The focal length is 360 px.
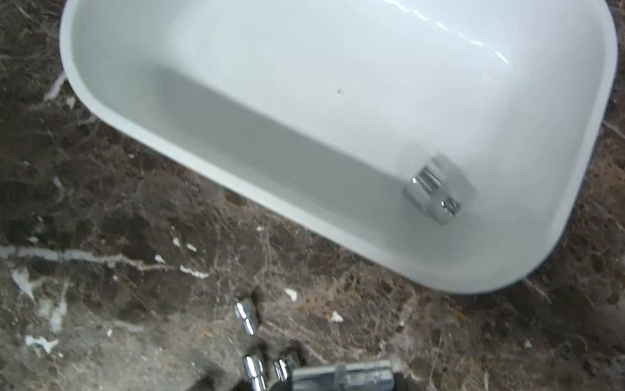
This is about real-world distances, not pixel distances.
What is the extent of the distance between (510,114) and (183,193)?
20.0 cm

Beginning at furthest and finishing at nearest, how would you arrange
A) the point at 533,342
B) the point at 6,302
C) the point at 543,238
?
1. the point at 6,302
2. the point at 533,342
3. the point at 543,238

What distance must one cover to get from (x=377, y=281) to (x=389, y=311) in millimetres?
17

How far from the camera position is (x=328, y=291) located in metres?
0.211

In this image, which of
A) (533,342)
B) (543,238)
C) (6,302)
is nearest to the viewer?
(543,238)

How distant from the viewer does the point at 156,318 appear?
0.708 feet

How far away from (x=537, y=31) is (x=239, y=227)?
0.203 meters

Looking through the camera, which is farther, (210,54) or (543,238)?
(210,54)

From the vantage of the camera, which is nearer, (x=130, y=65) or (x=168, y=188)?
(x=130, y=65)

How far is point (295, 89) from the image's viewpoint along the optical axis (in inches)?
8.84

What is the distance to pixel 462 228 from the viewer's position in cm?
19.3

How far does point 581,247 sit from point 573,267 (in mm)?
13

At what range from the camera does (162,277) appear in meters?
0.219

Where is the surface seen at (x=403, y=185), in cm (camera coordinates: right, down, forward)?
(5.3, -0.5, 20.7)

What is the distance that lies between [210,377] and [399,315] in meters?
0.110

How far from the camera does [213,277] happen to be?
217 mm

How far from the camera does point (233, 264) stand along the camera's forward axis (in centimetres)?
21.7

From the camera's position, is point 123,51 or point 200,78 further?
point 200,78

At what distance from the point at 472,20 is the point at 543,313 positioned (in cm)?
16.7

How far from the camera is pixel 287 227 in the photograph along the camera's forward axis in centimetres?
21.8

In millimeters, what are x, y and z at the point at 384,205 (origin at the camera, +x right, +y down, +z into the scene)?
(42, 5, 206)

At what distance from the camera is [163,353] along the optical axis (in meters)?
0.213

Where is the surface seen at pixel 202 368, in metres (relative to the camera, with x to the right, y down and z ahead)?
(-0.060, 0.089, 0.210)
